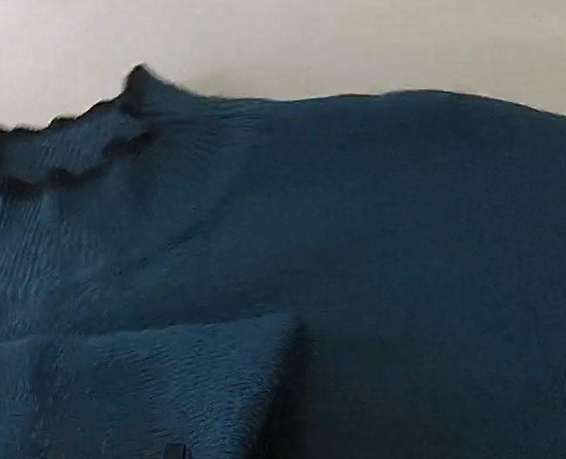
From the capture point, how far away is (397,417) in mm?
98

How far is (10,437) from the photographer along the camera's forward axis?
0.12 m

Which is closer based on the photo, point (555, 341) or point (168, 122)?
point (555, 341)

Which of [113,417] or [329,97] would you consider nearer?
[113,417]

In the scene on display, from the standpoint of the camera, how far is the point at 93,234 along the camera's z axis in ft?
0.53

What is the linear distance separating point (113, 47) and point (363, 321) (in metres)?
0.18

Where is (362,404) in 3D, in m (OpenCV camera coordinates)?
(0.016, 0.034, 0.102)

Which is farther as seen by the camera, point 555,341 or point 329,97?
point 329,97

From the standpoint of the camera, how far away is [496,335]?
10.2 cm

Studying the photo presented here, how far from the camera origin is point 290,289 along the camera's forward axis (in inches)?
4.92

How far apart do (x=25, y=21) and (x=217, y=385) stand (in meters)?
0.32

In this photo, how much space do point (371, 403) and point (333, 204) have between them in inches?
2.10

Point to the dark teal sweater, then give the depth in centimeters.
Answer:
[440, 305], 11.0 centimeters

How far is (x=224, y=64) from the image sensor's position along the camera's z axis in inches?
7.45

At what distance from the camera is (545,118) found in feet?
0.43

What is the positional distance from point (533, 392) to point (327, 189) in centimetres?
7.2

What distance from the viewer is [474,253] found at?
0.12 metres

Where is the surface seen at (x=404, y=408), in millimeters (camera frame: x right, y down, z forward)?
(24, 34, 99)
